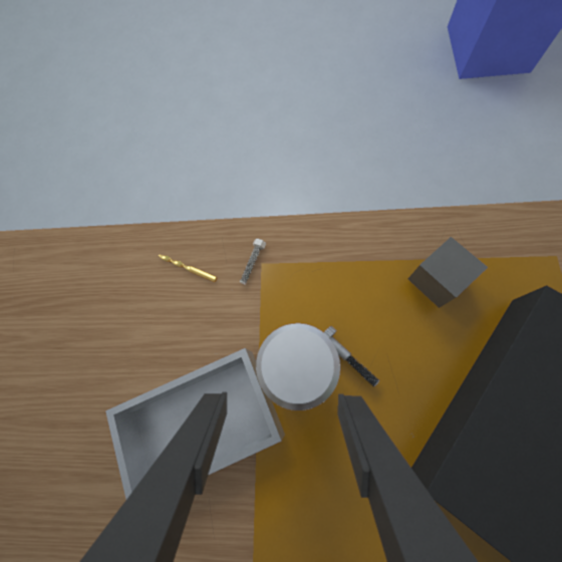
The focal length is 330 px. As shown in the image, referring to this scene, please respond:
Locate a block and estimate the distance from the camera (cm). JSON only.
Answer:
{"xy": [447, 272], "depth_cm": 30.4}

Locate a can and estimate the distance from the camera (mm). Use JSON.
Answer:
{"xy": [298, 366], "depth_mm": 203}

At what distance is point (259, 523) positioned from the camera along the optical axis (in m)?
0.29

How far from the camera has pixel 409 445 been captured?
30.2cm

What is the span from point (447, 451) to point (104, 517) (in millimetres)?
315

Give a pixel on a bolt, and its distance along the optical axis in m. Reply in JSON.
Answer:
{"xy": [350, 359], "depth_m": 0.314}

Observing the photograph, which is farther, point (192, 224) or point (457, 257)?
point (192, 224)

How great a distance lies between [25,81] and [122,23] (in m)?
0.52

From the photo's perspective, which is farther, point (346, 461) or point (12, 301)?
point (12, 301)

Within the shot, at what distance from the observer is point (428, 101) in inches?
48.96

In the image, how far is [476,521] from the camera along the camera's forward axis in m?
0.24

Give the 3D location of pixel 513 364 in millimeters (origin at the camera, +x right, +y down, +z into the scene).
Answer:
(188, 68, 265)

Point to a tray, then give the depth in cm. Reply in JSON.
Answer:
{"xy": [166, 414], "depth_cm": 32.8}

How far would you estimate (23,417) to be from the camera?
346 mm

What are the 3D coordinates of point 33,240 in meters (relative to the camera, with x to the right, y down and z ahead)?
(-0.311, -0.051, 0.413)

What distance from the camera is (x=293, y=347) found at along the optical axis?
0.677 ft

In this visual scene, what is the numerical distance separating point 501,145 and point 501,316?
112.5 centimetres

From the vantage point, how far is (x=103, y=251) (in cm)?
39.8

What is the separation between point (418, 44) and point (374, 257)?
142.3 centimetres

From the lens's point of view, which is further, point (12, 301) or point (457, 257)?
point (12, 301)

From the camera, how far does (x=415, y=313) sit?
1.106 ft
